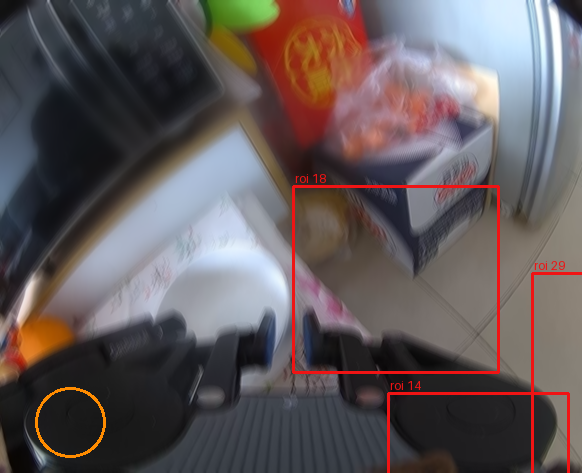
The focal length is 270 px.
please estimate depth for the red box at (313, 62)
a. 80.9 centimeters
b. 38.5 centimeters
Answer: b.
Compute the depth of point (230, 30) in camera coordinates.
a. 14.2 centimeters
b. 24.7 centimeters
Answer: b.
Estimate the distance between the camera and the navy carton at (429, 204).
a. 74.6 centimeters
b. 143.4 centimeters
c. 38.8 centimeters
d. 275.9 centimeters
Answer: c.
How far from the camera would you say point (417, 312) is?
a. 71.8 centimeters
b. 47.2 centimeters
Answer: b.
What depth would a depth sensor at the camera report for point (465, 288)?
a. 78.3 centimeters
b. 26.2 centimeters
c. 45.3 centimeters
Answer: c.
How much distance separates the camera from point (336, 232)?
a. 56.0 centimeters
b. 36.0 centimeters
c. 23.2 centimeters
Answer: a.
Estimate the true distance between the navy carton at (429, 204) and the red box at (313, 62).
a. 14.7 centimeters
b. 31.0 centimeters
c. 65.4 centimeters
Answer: b.
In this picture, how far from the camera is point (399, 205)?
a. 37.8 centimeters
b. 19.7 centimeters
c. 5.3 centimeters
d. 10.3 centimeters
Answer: a.
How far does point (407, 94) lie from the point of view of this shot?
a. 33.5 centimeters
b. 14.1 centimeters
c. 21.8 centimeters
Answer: a.
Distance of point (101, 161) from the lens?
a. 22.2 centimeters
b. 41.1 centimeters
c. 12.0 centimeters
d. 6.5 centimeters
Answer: a.
